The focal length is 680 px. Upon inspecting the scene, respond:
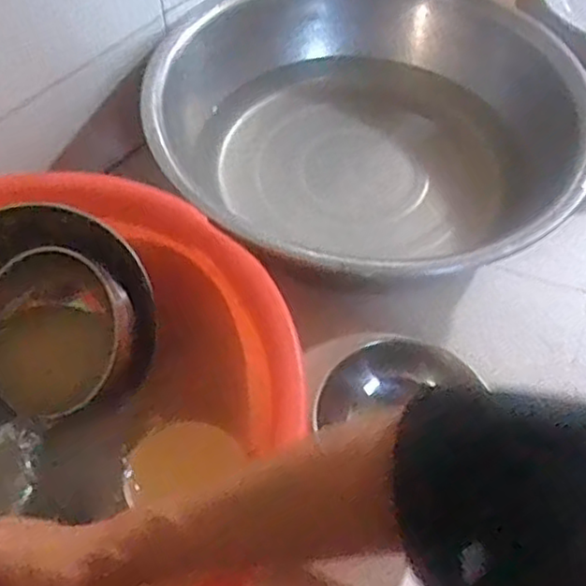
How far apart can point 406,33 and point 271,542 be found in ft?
2.135

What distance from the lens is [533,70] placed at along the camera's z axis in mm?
739

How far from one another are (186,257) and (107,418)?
145 mm

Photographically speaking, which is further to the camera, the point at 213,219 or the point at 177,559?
the point at 213,219

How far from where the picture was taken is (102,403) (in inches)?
21.09

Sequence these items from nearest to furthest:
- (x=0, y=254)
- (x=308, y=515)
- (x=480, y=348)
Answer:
(x=308, y=515) < (x=0, y=254) < (x=480, y=348)

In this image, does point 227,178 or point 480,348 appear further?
point 227,178

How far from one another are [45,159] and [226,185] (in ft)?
0.620

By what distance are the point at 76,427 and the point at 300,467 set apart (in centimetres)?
24.9

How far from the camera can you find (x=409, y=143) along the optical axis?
32.23 inches

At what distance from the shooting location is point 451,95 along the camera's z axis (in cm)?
80.0

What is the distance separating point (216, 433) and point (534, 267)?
1.228 ft

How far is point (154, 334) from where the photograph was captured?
1.844 feet

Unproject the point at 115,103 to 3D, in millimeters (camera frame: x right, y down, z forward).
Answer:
(-196, -209, 742)

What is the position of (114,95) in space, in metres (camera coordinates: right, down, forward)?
(-0.195, -0.217, 0.736)

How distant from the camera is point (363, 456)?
331 millimetres

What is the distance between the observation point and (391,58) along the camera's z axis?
0.821 m

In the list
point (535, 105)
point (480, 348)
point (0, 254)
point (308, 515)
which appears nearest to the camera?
point (308, 515)

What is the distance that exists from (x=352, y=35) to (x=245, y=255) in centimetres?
40.5

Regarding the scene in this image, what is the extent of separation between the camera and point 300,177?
75.9cm

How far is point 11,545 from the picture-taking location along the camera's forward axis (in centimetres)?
38.6

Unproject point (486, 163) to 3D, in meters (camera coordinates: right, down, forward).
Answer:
(0.223, -0.150, 0.782)

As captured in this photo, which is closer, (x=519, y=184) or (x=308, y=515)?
(x=308, y=515)
